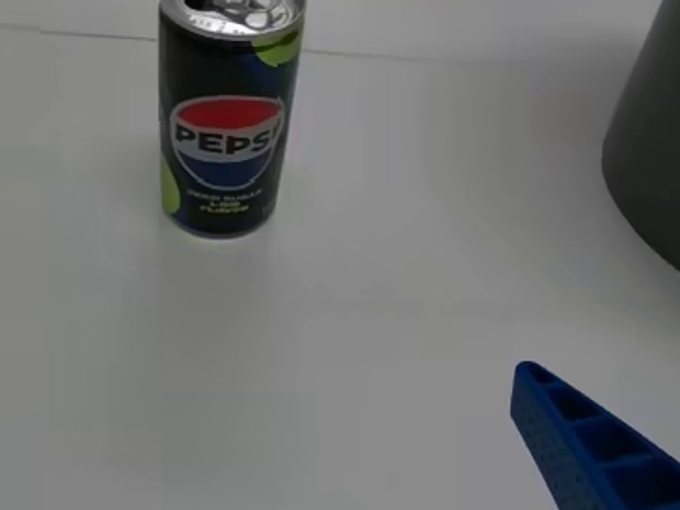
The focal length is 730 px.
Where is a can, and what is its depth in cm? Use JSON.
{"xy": [228, 51], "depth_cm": 24.2}
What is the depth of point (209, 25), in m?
0.243
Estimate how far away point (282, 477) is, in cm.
24.4
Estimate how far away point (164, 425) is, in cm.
25.2
